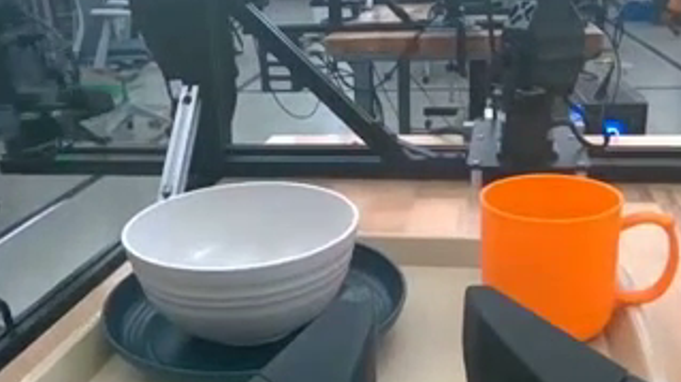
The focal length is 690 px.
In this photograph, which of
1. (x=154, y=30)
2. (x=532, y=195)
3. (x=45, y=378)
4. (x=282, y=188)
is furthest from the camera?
(x=154, y=30)

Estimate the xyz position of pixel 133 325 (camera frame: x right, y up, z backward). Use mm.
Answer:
(-139, -91, -465)

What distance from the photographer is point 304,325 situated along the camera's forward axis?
431 millimetres

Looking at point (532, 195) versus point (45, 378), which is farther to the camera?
point (532, 195)

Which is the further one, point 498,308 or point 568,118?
point 568,118

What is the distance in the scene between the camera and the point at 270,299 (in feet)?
1.307

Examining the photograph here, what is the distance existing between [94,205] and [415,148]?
320.8cm

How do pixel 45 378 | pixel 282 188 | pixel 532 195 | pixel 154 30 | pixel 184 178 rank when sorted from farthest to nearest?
pixel 154 30
pixel 184 178
pixel 282 188
pixel 532 195
pixel 45 378

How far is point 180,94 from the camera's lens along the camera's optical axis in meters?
0.788

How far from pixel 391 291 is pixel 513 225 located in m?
0.109

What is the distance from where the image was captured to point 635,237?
22.99 inches

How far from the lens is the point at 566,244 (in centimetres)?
39.3

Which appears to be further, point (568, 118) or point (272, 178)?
point (272, 178)

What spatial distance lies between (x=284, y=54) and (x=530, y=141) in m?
0.292

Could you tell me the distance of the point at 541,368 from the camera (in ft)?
0.241

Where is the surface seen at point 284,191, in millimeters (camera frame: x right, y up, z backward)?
(-41, 0, -516)

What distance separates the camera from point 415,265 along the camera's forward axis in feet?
1.831

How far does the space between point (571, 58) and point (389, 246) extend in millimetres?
286

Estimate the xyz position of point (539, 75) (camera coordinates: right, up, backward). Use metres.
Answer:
(0.204, 0.118, -0.698)

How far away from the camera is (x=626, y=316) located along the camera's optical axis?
43.3 centimetres

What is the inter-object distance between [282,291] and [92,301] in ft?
0.726

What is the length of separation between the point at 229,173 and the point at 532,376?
0.781m

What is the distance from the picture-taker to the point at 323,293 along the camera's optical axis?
0.423 meters
